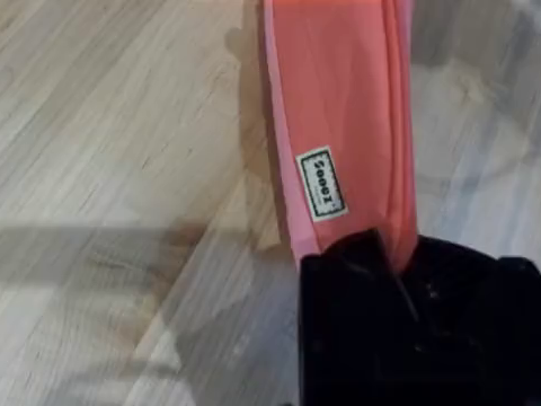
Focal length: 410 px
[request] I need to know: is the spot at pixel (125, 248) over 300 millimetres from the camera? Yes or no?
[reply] no
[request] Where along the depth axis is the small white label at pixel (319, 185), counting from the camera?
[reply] approx. 194 millimetres
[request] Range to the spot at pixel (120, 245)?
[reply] approx. 219 millimetres
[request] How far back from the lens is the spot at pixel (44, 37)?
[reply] approx. 226 millimetres
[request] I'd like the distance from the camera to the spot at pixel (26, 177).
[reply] approx. 211 millimetres
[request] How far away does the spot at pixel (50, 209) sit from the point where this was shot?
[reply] approx. 212 millimetres
